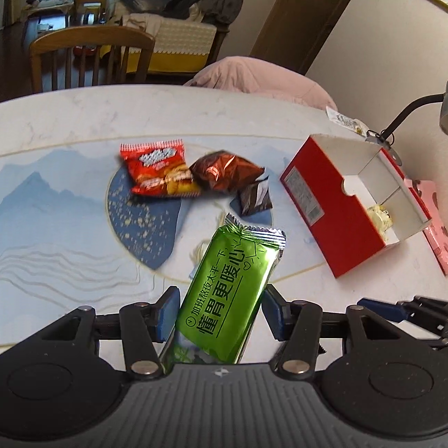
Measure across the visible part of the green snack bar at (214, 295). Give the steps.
Real size ~ 4.2 cm
Edges: (190, 285), (257, 312)
Size in the image = sqrt((257 - 190)**2 + (312 - 285)**2) = 72 px
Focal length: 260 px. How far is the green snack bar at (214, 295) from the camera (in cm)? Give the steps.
Depth = focal length * real size / size in the image = 260 * 4.2 / 72 = 15.2 cm
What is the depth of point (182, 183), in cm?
34.1
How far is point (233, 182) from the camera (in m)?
0.359
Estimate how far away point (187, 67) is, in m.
1.739
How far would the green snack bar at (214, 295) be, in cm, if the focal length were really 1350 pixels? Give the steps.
Depth = focal length * real size / size in the image = 1350 * 4.2 / 72 = 78.8 cm
